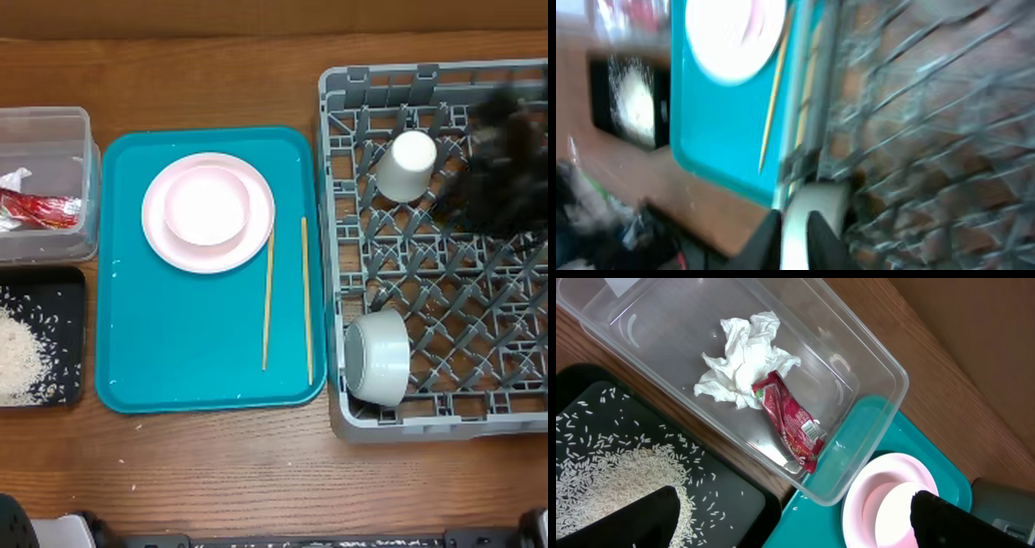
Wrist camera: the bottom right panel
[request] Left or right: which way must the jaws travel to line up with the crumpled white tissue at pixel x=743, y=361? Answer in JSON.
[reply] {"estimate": "left"}
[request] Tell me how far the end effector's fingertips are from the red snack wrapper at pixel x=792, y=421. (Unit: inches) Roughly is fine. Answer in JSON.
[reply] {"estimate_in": 8}
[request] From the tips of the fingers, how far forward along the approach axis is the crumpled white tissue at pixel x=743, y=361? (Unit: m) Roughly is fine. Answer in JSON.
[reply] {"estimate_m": 0.20}
